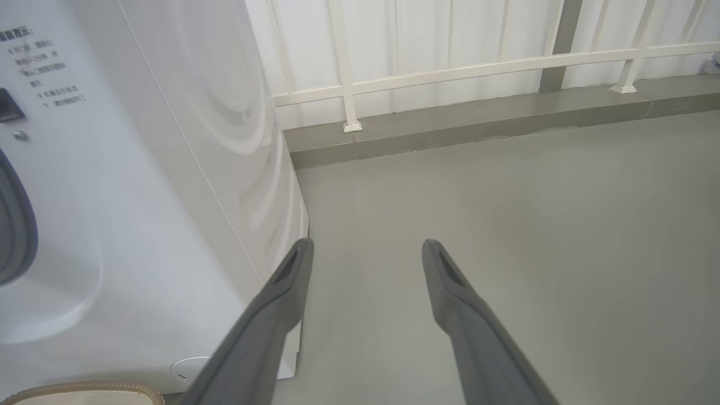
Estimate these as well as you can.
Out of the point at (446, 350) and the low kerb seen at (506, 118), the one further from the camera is the low kerb seen at (506, 118).
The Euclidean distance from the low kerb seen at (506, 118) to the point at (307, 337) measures 103.1 cm.
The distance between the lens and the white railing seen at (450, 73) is 103.4 cm.
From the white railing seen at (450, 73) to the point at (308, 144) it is 60.2 cm.
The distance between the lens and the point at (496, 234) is 67.0 cm.
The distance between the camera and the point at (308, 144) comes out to 106.0 cm.
